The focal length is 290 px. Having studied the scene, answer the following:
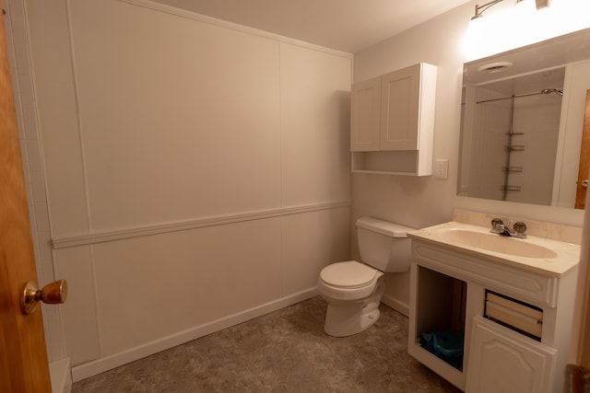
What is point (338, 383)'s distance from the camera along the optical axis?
66.9 inches

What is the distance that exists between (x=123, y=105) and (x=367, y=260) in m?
2.02

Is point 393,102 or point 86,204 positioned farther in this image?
point 393,102

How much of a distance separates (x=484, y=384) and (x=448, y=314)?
64cm

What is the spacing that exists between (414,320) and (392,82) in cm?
160

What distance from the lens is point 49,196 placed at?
158 cm

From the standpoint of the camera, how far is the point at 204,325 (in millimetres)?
2129

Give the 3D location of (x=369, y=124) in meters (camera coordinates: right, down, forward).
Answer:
(0.58, -0.56, 2.29)

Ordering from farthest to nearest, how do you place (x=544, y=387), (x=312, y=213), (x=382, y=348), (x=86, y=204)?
(x=312, y=213), (x=382, y=348), (x=86, y=204), (x=544, y=387)

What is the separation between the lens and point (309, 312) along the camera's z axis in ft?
8.05

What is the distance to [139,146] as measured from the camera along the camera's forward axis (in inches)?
70.7

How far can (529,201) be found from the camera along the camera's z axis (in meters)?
1.61

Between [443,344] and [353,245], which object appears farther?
[353,245]

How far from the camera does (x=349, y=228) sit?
2857 millimetres

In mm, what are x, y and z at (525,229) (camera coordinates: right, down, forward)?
(1281, 184, 1617)

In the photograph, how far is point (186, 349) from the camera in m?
2.00

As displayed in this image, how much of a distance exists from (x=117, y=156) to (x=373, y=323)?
7.00 feet

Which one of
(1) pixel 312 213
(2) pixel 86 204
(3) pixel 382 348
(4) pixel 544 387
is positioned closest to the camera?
(4) pixel 544 387

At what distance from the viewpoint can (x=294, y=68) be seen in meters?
2.35

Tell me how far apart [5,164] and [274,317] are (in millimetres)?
2110

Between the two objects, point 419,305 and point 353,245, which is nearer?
point 419,305

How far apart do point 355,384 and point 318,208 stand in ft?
4.49

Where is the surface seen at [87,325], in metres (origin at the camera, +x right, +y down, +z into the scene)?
(-1.23, 0.76, 1.72)
